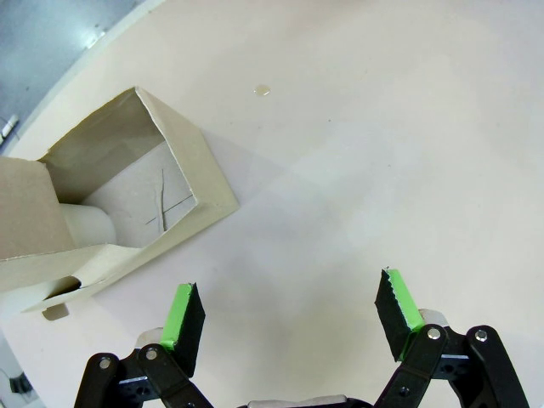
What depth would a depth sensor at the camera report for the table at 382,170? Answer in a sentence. Relative to the camera, the table at 382,170 sits at a depth of 23.3 centimetres.
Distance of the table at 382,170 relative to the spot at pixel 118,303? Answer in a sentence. A straight line from the spot at pixel 118,303 to the table at 382,170 would be 26.2 centimetres long.
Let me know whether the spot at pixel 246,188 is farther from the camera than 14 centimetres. Yes.
